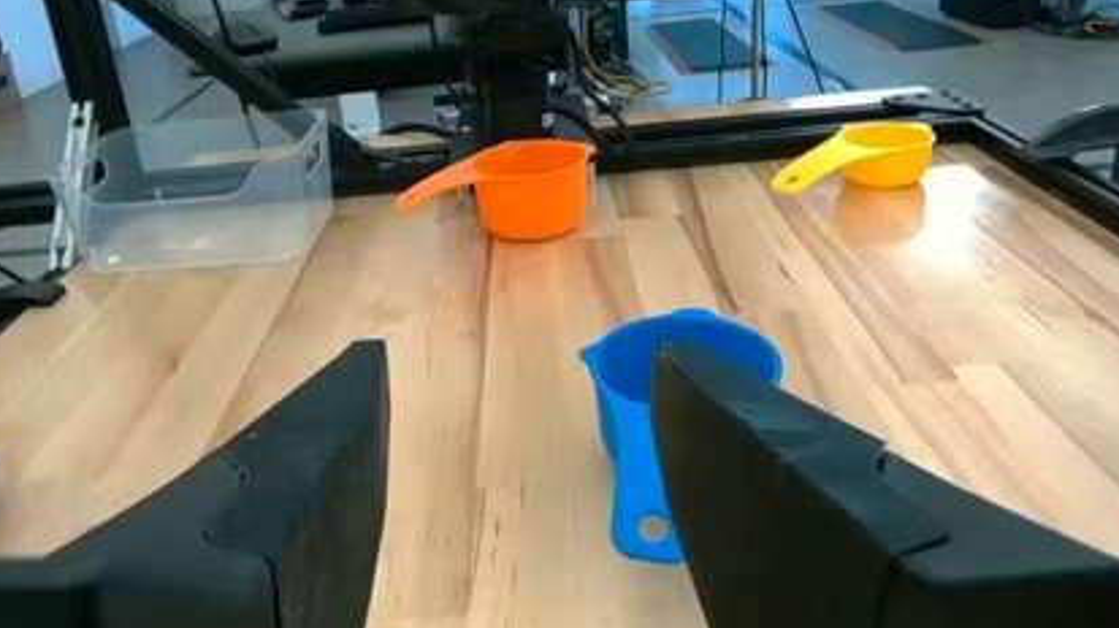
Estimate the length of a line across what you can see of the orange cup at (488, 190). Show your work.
Actual size ~ 13.1 cm
Edges: (407, 190), (589, 190)
Apparent size = 589 - 407 = 182 px
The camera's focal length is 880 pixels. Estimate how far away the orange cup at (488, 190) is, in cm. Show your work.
Distance from the camera = focal length * actual size / apparent size = 880 * 13.1 / 182 = 63.3 cm
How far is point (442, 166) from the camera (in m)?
0.764
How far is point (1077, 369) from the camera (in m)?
0.416
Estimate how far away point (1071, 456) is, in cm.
36.2
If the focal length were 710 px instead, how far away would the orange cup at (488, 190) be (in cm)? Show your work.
Distance from the camera = focal length * actual size / apparent size = 710 * 13.1 / 182 = 51.1 cm
